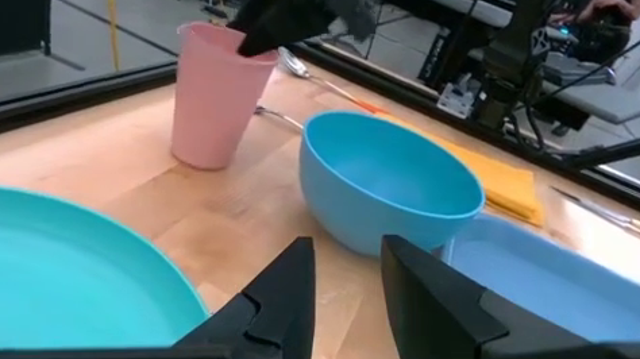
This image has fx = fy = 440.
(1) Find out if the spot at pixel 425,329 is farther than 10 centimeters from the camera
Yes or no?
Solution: no
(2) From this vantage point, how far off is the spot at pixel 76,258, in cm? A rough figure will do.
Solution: Close to 25 centimeters.
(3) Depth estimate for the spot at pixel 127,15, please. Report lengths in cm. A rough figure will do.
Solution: 365 centimeters from the camera.
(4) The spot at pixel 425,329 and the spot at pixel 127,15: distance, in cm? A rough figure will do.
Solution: roughly 420 centimeters
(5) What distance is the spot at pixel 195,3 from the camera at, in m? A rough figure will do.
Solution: 4.64 meters, roughly.
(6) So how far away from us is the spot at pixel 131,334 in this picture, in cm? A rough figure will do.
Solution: 23 centimeters.
